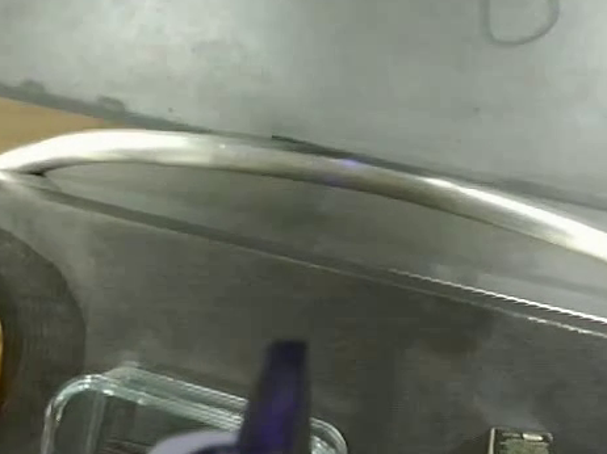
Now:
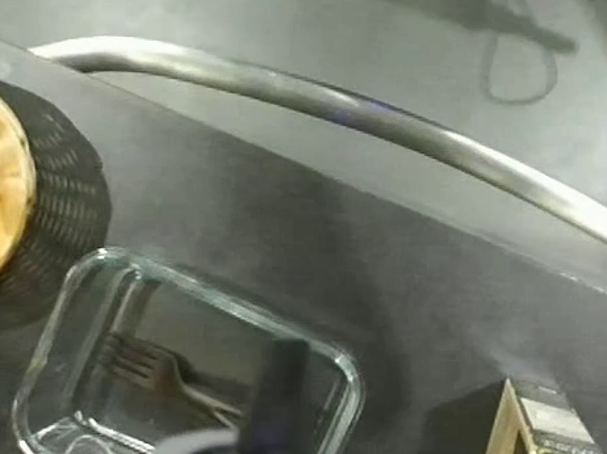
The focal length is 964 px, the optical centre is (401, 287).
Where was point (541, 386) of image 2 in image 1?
[526, 433]
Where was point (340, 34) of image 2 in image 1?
[331, 4]
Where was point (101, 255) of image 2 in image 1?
[82, 379]
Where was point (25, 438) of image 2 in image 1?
out of view
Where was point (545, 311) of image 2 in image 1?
[521, 357]
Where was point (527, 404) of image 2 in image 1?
out of view
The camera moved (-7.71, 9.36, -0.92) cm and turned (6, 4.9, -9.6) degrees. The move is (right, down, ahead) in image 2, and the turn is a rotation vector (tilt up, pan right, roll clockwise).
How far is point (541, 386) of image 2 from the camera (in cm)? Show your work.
Match in image 1: (526, 433)
Lens distortion: small
Without the rotation = (526, 433) rotated by (-6, -4.9, 9.6) degrees = (410, 549)
Shift in y = 549 - 386 = 163 px
Pixels from centre = 549 - 287 = 262 px
Depth = (focal length * move down - pixels from centre * move ahead) / shift = (964 * 9.36 - 262 * (-0.92)) / 163 = (9023.04 - (-241.04)) / 163 = 9264.08 / 163 = 56.8 cm
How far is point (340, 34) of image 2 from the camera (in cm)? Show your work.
Match in image 1: (331, 4)
Lens distortion: small
Without the rotation = (331, 4) rotated by (-6, -4.9, 9.6) degrees = (290, 94)
Shift in y = 94 - 34 = 60 px
Pixels from centre = 94 - 287 = -193 px
Depth = (focal length * move down - pixels from centre * move ahead) / shift = (964 * 9.36 - (-193) * (-0.92)) / 60 = (9023.04 - 177.56) / 60 = 8845.48 / 60 = 147.4 cm
